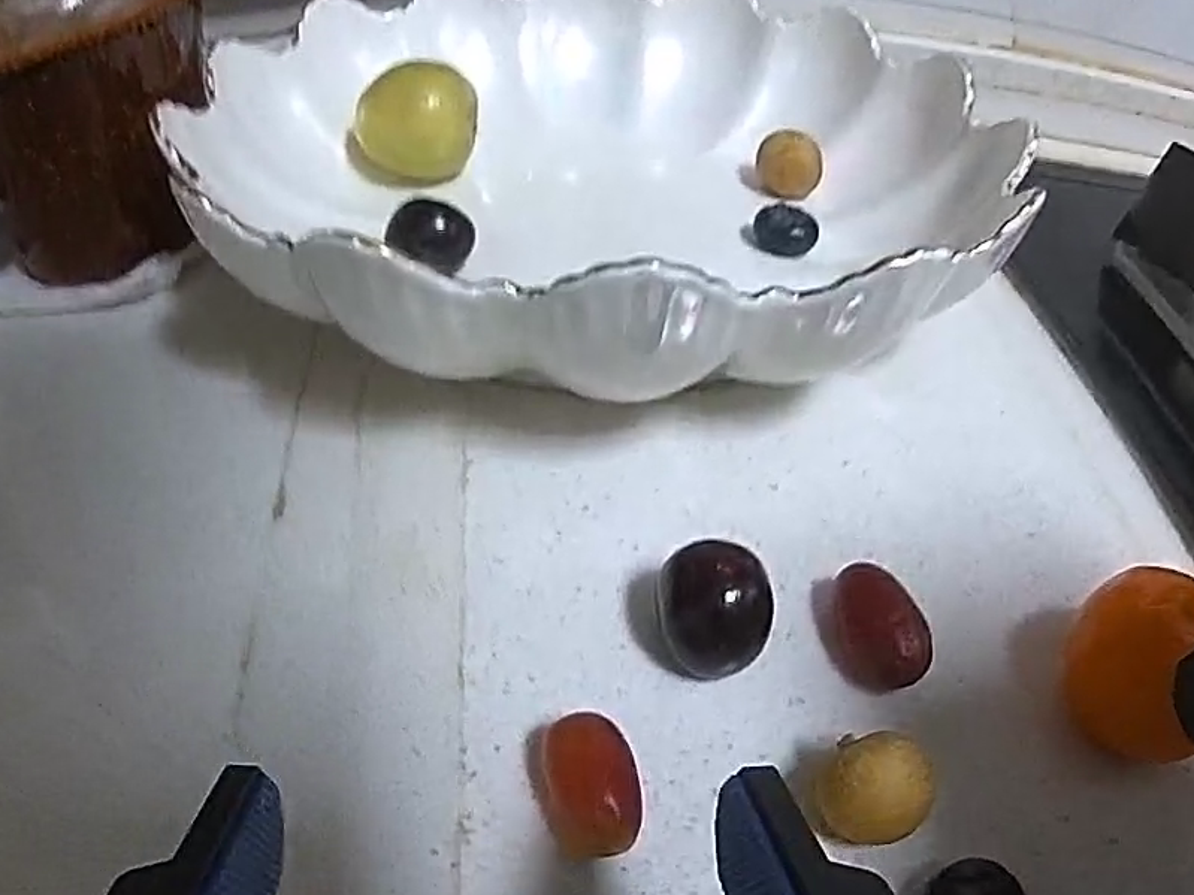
> If you set aside whichever of the green grape seen at column 416, row 120 and the red date is farther from the camera, is the red date what remains? Return JSON.
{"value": "yes"}
> Suppose the robot picks up the dark plum, then the sauce jar. Which way does its hand move between the picks, left or right? Return JSON.
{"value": "left"}
> Suppose a robot must pull the sauce jar, not push it, so it lines up with the image centre. Which side of the sauce jar should the gripper hold, left or right? Return JSON.
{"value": "right"}
> Looking through the back of a transparency of this image, is the red date on the right or left of the red cherry tomato seen at column 592, row 782? Return JSON.
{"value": "left"}
> Imagine showing someone this image flipped left-to-right; which object would they see farther right, the red date or the green grape seen at column 416, row 120? Return JSON.
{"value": "the green grape"}
> If the wrist turned the camera away from the green grape seen at column 416, row 120, would it be turning right or left? Return JSON.
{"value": "right"}
